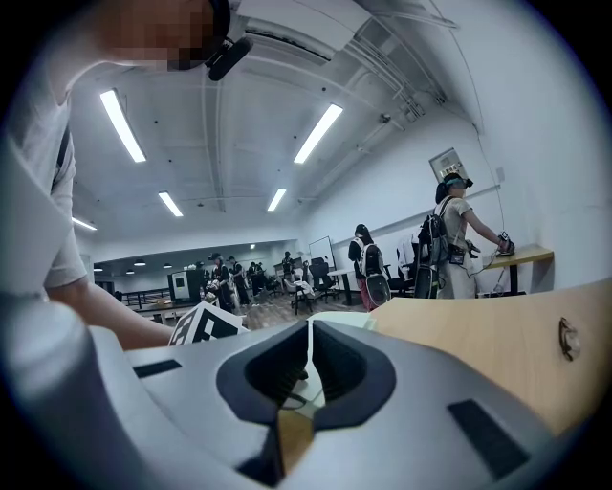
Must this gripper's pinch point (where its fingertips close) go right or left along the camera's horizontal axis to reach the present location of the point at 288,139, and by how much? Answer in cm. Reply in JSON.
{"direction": "left", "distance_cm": 38.1}

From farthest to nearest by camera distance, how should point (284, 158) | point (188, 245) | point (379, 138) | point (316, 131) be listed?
1. point (188, 245)
2. point (284, 158)
3. point (379, 138)
4. point (316, 131)

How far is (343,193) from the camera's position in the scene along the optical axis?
11.668 feet

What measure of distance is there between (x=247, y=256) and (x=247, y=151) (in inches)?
146.79

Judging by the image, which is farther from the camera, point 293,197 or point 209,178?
point 293,197

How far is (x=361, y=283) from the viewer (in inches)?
85.55

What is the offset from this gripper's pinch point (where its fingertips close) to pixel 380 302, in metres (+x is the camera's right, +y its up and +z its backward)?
(1.051, -0.742, -1.779)

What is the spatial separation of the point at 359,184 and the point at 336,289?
9.539 ft

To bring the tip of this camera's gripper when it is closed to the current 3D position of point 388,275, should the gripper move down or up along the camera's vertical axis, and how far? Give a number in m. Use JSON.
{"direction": "down", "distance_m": 0.459}

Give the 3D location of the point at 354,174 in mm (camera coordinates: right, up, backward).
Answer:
(1110, 1742, -3138)

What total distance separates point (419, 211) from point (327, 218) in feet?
8.440

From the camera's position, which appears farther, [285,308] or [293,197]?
[293,197]

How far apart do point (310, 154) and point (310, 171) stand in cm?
65.4

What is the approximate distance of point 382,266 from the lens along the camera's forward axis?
6.538ft

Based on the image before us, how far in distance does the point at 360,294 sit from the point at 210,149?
480.5 cm

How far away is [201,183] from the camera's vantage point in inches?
124.13

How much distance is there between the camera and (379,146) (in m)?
2.438

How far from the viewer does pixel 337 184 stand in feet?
12.126

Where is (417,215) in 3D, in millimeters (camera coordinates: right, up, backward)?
(1924, 561, -2149)

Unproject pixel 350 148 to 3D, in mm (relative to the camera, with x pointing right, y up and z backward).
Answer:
(902, 2087, -2634)

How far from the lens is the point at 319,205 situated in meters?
4.498

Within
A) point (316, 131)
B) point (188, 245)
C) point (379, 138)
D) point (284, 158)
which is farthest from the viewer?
point (188, 245)

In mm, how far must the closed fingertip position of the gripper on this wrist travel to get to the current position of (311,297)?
3655

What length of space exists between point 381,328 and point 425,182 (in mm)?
2608

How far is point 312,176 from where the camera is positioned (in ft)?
12.478

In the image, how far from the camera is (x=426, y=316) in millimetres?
417

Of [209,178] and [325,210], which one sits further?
[325,210]
